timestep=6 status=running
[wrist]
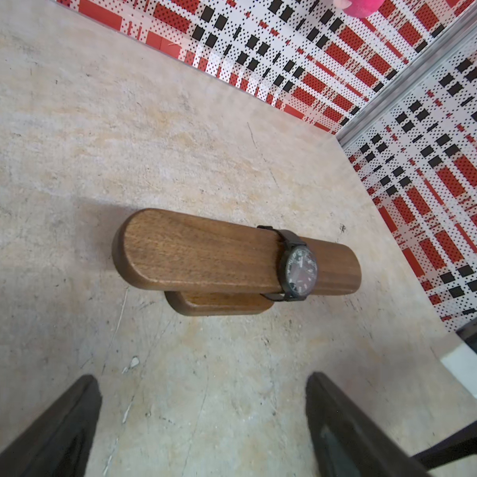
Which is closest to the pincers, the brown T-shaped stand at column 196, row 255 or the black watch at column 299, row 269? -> The brown T-shaped stand.
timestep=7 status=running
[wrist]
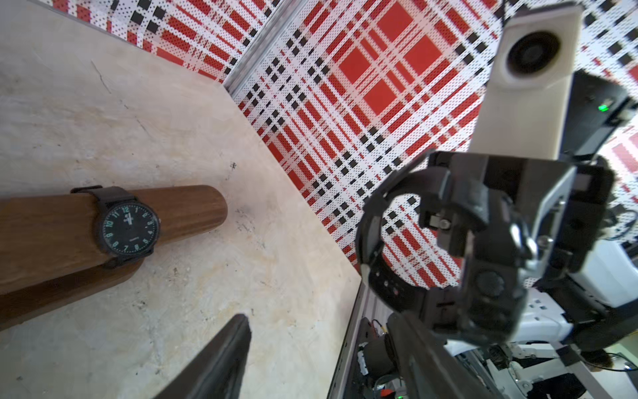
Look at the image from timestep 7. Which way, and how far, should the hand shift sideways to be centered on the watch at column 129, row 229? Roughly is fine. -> 6 inches to the left.
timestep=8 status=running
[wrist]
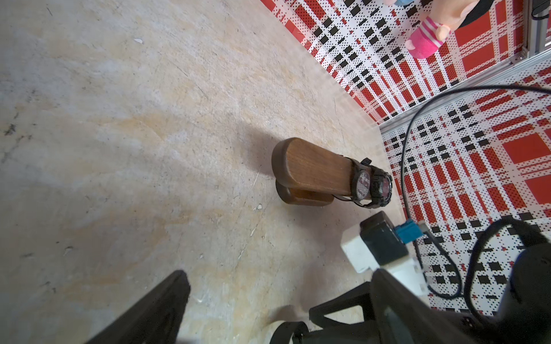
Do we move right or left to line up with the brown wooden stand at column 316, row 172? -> Right.
